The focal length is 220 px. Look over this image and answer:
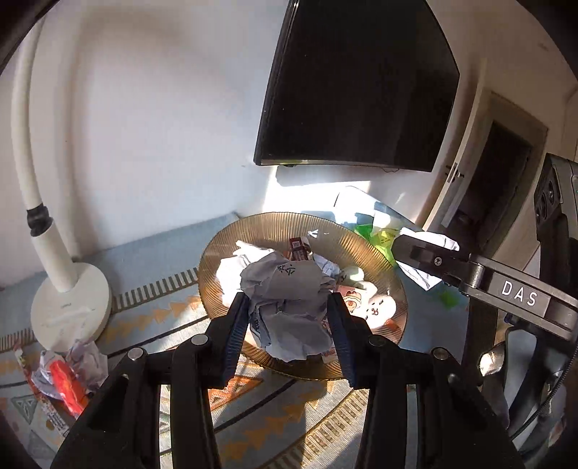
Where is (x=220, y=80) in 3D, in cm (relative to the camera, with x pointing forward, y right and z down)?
(25.5, -9.8, -23.8)

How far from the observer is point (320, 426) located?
17.3 cm

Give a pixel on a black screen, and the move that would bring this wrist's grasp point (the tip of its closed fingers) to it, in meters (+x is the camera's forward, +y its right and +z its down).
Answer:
[358,83], offset (0.152, 0.117, -0.293)

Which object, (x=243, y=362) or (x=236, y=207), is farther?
(x=236, y=207)

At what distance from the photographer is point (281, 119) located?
10.00 inches

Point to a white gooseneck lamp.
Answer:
(69, 307)

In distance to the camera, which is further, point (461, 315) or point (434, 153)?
point (434, 153)

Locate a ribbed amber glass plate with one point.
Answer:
[376,260]

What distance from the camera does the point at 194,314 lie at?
0.840ft

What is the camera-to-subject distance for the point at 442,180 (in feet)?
4.527

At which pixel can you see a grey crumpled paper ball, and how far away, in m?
(285, 296), 0.103 m

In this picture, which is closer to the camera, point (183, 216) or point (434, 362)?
point (434, 362)

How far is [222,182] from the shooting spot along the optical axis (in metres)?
0.377

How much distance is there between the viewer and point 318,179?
54.5 centimetres

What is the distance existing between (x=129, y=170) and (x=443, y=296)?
2.025 feet

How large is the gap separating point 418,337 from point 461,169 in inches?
64.84

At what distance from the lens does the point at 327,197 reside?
0.619 meters

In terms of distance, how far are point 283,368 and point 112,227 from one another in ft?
1.065

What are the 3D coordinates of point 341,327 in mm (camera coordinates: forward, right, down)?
(83, 22, 35)

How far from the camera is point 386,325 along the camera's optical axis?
24.0 cm

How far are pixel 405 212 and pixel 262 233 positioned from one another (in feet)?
4.229
